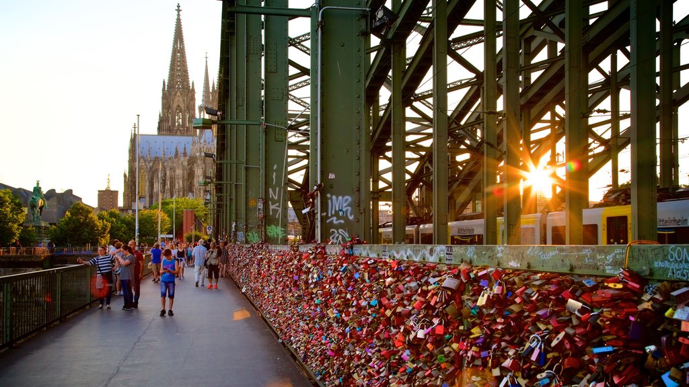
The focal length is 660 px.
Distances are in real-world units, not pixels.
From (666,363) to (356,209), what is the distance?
10.6 metres

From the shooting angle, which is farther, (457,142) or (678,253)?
(457,142)

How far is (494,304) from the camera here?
3.31 metres

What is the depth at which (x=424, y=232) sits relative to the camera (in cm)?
3005

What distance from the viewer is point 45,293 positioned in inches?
535

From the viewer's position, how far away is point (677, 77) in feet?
74.6

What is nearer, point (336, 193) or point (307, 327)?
point (307, 327)

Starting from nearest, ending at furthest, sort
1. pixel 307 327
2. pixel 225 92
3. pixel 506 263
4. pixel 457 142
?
pixel 506 263 < pixel 307 327 < pixel 457 142 < pixel 225 92

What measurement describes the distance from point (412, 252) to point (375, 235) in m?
23.0

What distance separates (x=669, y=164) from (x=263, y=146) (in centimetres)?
1248

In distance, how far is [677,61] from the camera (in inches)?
846

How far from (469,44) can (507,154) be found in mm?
10320

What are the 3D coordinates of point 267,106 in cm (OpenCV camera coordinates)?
(-257, -291, 2197)

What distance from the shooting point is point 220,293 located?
21.5 meters

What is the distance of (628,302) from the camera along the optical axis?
2377 millimetres

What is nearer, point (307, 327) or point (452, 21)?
point (307, 327)

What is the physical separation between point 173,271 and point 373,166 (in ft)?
47.3

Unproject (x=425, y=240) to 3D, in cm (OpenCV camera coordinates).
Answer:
(370, 214, 3009)

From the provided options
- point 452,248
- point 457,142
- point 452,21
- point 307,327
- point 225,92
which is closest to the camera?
point 452,248

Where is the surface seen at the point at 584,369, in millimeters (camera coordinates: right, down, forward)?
(929, 684, 2551)

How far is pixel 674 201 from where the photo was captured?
15.1 m

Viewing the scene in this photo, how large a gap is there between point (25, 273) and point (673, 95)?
17.7 metres

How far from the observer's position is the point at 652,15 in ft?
31.8
